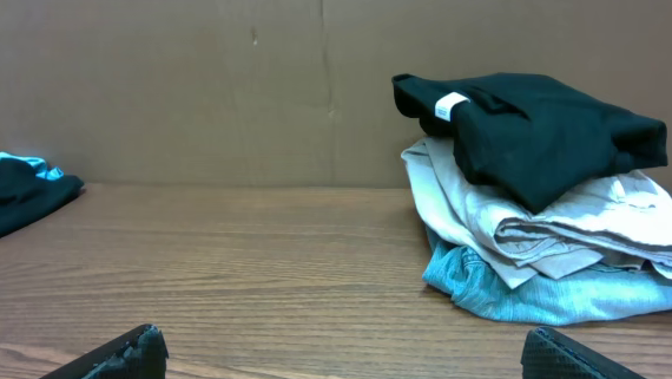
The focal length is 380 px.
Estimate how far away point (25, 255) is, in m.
0.492
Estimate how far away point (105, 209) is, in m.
0.609
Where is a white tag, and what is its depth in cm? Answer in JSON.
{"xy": [445, 103], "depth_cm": 38.0}
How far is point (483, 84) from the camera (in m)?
0.442
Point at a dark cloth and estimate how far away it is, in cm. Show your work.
Pixel: (544, 138)
Edge pixels: (393, 86), (615, 174)
Apparent span = √((615 - 393)² + (174 - 86)²) = 239 px
Physical span ≈ 23.4 cm
Depth = focal length × physical span / apparent span = 380 × 23.4 / 239 = 37.2 cm
